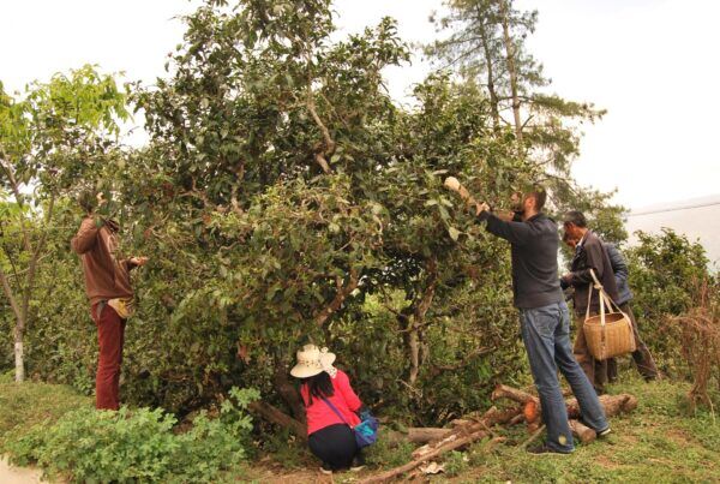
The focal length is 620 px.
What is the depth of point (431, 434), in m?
4.781
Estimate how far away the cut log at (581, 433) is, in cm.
448.4
